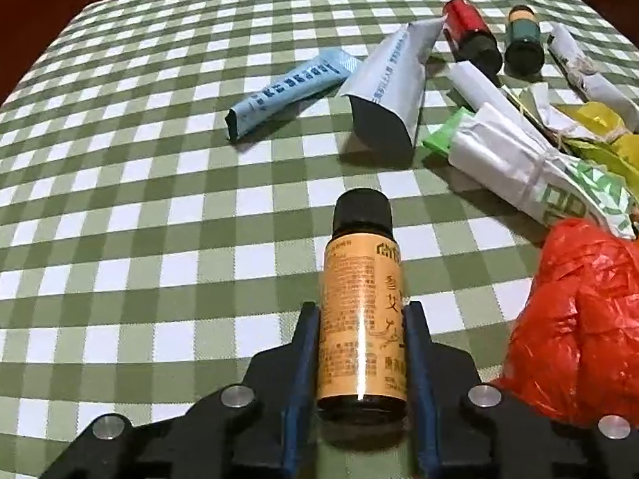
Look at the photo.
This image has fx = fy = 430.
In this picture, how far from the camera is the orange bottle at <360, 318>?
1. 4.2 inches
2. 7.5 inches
1
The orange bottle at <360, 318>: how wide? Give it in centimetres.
2.2 centimetres
